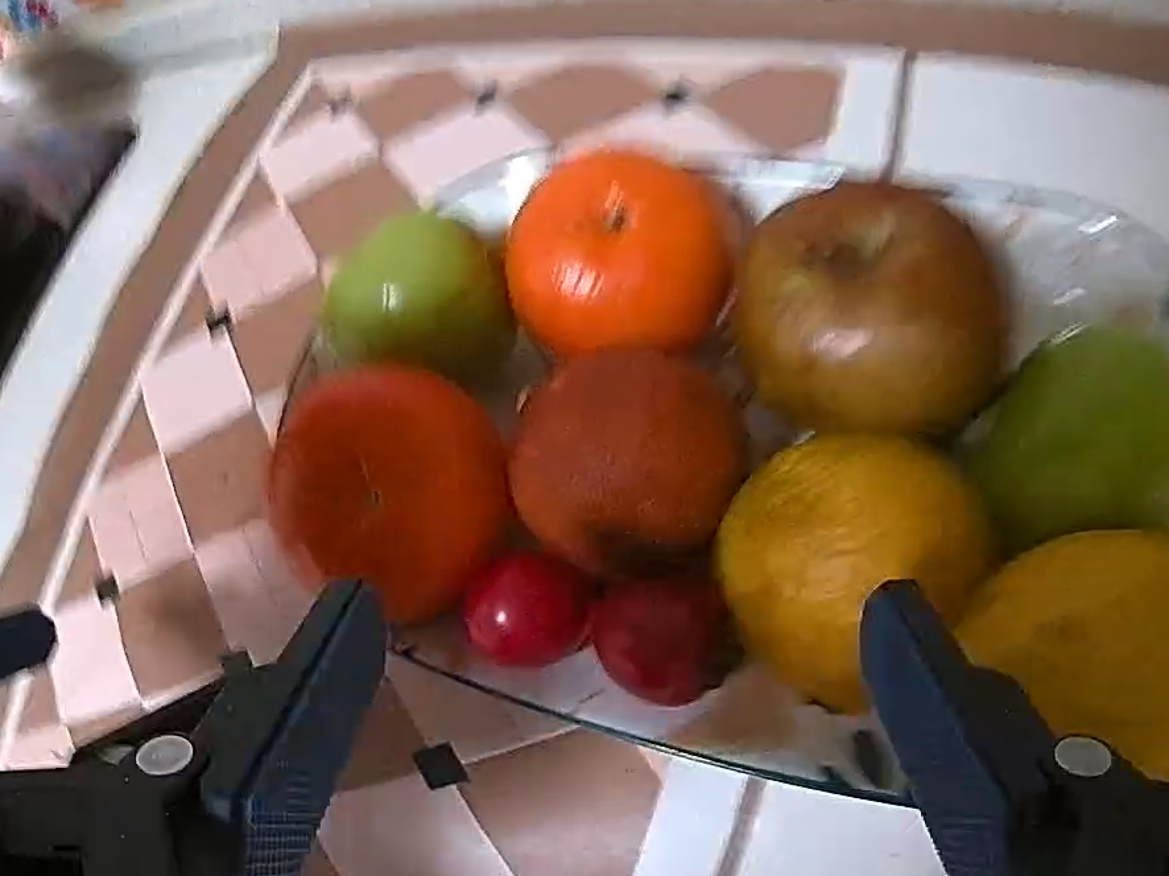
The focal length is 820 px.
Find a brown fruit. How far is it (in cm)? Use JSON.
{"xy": [628, 455], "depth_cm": 16.7}
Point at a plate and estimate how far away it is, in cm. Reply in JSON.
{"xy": [1083, 264], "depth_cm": 18.8}
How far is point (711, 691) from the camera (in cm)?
17.5
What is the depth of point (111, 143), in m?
0.41
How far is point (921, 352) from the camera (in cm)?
15.4
